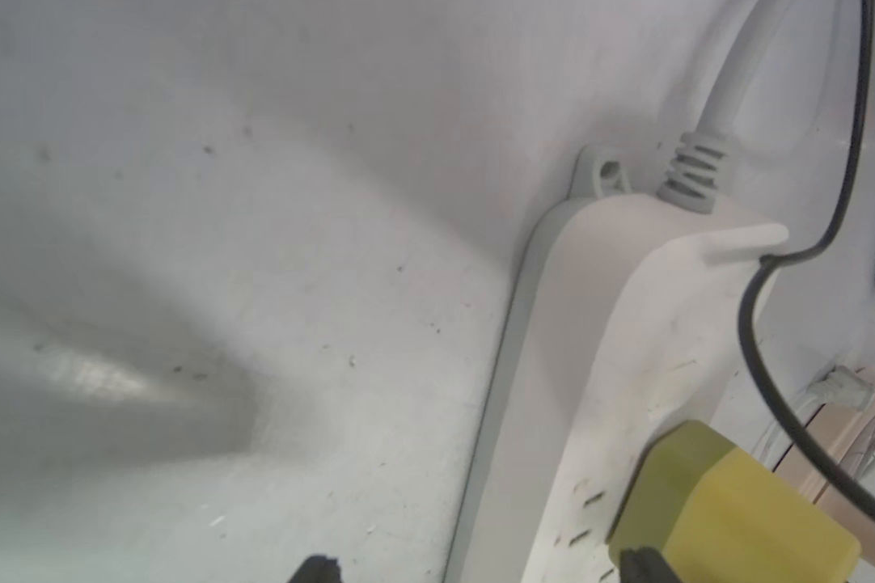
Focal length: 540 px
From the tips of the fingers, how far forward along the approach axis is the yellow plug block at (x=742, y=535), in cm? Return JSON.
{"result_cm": 3.0}
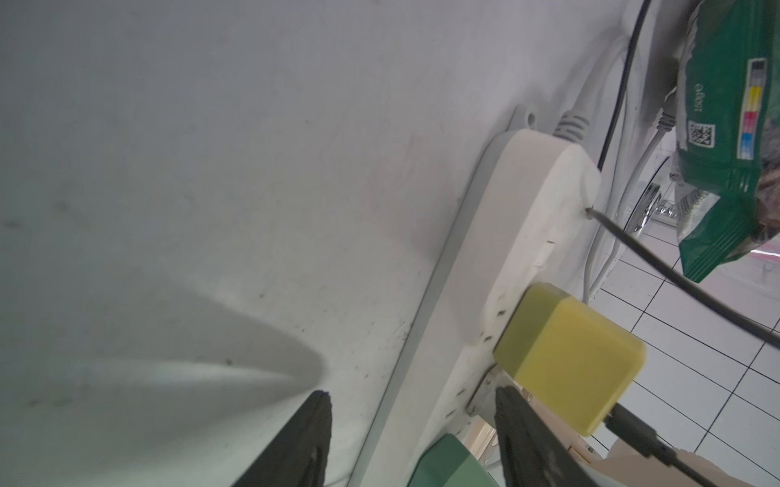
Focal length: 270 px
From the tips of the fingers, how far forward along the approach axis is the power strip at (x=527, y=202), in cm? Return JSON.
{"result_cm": 2.8}
